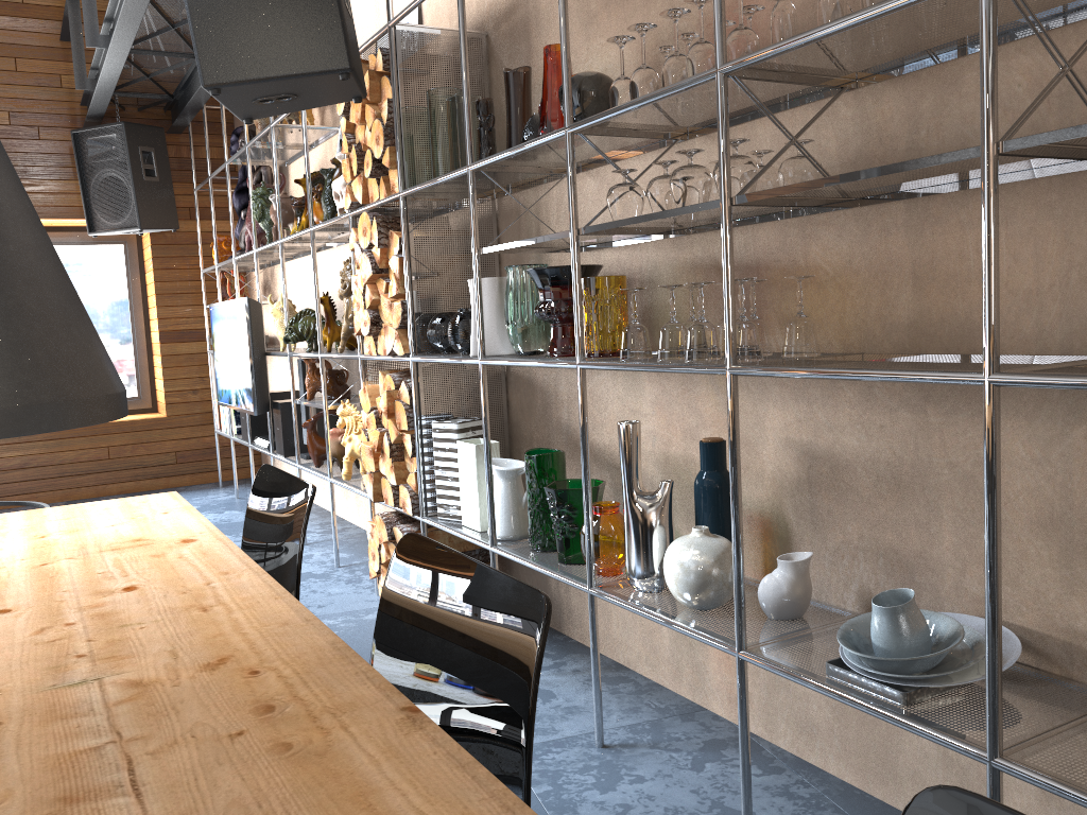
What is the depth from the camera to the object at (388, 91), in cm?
336.3
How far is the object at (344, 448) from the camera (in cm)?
452.3
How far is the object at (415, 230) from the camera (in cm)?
349.8
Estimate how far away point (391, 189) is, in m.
3.508
